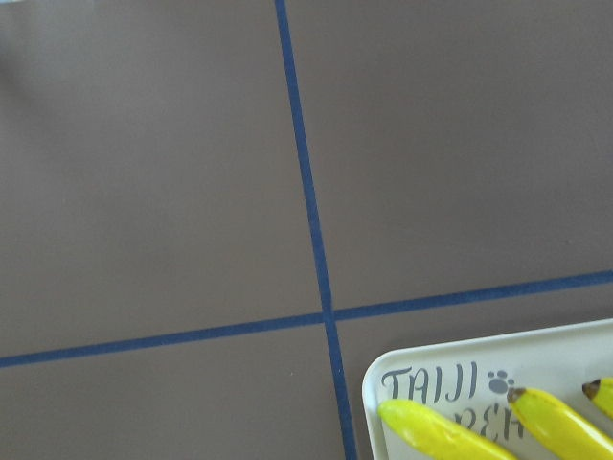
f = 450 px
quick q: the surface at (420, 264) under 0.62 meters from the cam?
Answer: yes
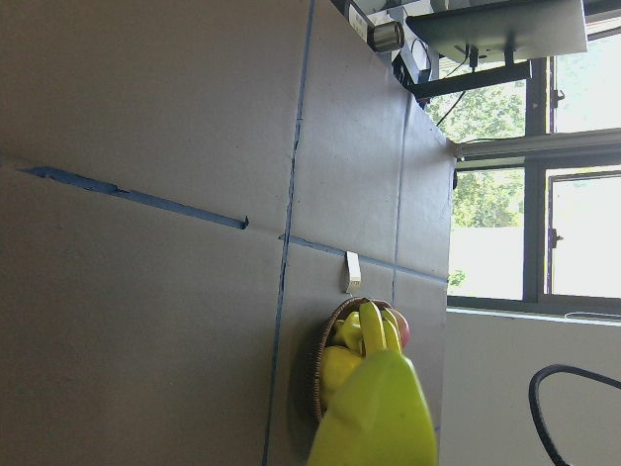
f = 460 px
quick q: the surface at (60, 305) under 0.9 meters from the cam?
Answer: yes
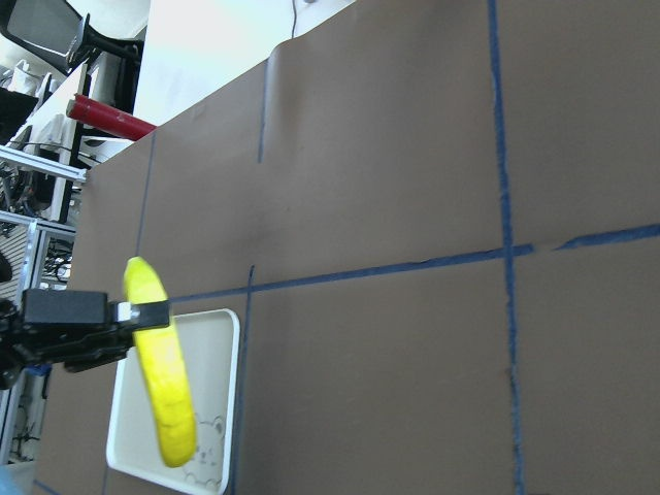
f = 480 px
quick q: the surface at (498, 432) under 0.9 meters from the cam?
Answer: yes
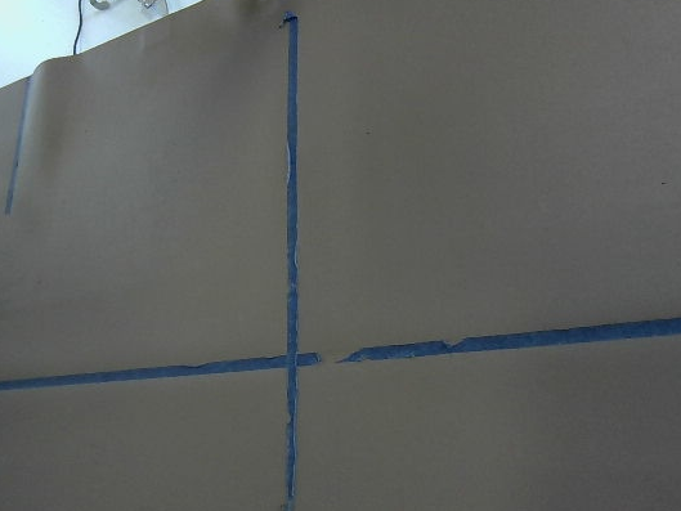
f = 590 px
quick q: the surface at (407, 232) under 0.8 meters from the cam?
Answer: yes
